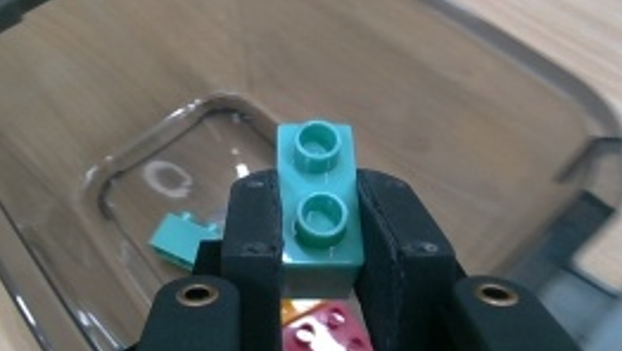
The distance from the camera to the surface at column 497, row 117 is 0.184 m.
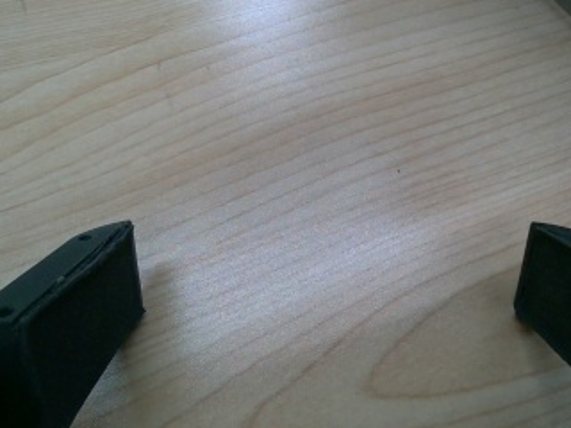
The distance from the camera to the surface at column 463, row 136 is 0.118 m.
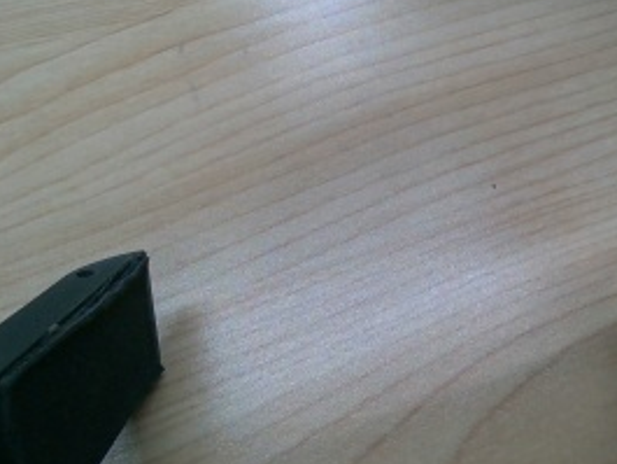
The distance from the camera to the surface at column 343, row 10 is 0.139 m.
